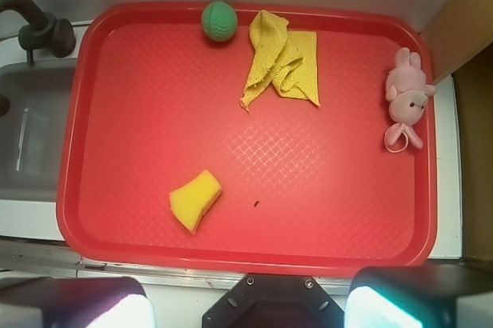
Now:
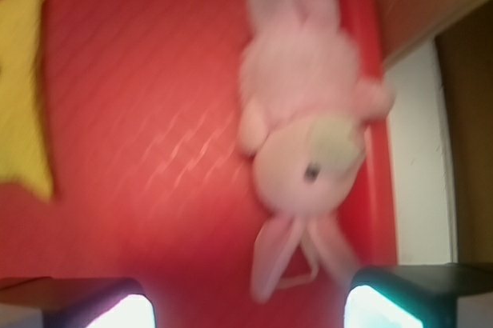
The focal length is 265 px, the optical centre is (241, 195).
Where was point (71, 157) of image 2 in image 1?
[325, 96]
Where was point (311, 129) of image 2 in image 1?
[412, 92]
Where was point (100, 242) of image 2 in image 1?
[330, 125]
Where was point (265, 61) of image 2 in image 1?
[399, 74]
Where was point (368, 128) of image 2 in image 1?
[427, 100]
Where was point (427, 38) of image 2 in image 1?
[448, 73]
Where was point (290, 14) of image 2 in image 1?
[407, 62]
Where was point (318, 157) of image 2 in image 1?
[414, 99]
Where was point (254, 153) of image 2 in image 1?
[392, 100]
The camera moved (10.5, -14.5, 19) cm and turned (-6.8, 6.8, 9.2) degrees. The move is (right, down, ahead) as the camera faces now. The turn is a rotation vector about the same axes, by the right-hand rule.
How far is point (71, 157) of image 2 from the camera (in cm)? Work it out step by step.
Match in image 1: (325, 96)
Lens distortion: too large to triangulate
Estimated depth ≈ 10.1 cm
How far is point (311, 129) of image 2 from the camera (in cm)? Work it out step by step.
Match in image 1: (412, 92)
Lens distortion: too large to triangulate
Estimated depth ≈ 7.7 cm
